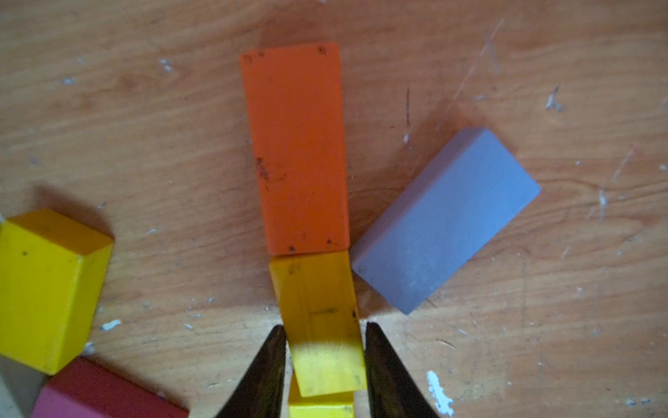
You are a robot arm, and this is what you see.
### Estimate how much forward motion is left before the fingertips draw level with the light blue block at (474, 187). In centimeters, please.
0.7 cm

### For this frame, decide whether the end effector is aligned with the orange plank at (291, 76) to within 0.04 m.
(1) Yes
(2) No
(2) No

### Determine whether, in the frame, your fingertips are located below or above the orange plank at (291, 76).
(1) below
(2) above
(1) below

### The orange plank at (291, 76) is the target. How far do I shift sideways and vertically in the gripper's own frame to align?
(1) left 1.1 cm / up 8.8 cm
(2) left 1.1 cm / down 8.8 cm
(1) left 1.1 cm / up 8.8 cm

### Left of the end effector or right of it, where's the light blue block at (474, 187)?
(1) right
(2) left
(1) right

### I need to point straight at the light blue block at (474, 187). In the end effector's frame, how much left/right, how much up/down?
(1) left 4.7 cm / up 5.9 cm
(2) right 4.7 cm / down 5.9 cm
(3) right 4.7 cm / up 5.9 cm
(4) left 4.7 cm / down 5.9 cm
(3) right 4.7 cm / up 5.9 cm

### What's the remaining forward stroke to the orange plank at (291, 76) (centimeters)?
1.4 cm

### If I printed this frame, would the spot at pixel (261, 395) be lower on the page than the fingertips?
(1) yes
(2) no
(1) yes

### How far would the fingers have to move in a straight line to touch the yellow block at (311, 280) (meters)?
0.027 m

